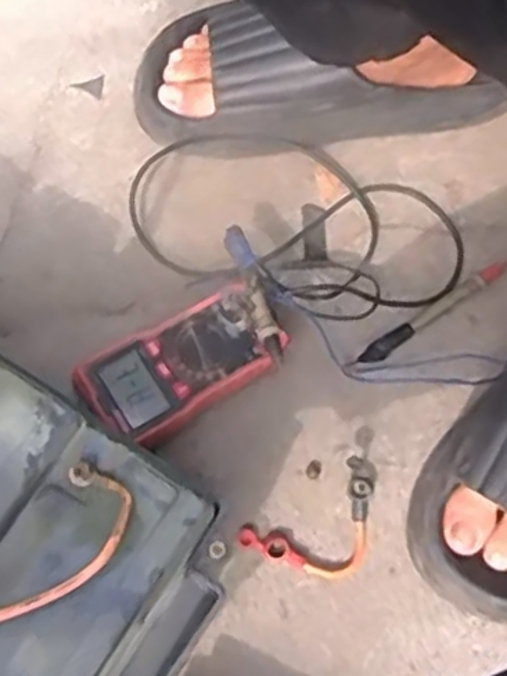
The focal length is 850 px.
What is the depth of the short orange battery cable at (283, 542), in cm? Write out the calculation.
Opposite edges: (239, 545), (370, 461)
Real size ~ 10.1 cm
Apparent size = sqrt((370 - 239)**2 + (545 - 461)**2) = 156 px
Depth = focal length * real size / apparent size = 850 * 10.1 / 156 = 55.0 cm
